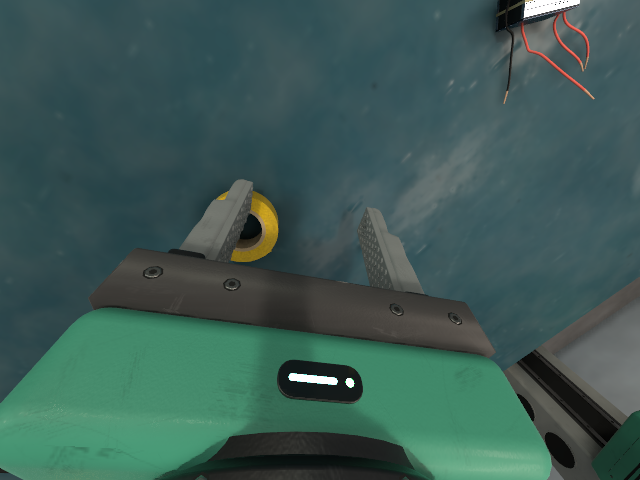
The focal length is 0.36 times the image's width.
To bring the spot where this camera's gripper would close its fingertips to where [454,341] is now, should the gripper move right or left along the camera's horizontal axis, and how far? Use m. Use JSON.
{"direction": "right", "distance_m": 0.047}

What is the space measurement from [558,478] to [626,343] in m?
0.894

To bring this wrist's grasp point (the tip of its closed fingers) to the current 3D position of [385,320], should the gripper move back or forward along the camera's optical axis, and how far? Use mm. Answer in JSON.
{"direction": "back", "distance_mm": 90}

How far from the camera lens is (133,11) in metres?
0.160

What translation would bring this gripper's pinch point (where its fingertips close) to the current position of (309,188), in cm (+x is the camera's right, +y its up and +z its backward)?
(-0.2, 2.5, -6.2)

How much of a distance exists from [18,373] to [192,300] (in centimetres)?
36.7

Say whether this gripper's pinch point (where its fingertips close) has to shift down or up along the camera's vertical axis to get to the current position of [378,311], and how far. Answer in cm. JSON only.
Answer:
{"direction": "down", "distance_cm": 4.3}

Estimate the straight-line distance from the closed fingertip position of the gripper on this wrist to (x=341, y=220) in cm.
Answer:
8.4

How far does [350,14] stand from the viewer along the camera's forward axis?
17.7 centimetres

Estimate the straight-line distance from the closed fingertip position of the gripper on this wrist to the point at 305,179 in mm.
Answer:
66

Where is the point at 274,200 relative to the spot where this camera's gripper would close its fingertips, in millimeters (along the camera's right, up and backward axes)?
(-34, 15, -61)

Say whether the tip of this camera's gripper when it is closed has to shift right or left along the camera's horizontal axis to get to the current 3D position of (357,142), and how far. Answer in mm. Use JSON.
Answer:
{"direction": "right", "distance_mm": 40}

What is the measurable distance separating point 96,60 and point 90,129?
0.152ft

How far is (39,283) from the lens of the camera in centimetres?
22.4

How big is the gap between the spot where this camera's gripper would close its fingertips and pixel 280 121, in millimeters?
85

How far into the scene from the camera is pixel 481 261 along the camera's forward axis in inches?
11.43

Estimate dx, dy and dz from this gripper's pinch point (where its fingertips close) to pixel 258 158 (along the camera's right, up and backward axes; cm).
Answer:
(-4.4, 4.7, -4.5)

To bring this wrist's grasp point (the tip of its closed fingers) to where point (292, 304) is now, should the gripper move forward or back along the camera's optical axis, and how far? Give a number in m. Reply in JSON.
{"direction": "back", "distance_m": 0.093}

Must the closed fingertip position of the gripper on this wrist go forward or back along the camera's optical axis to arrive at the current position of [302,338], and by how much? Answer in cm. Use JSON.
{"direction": "back", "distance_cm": 10.1}

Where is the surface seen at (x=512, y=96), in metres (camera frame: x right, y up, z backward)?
(0.169, 0.126, -0.218)
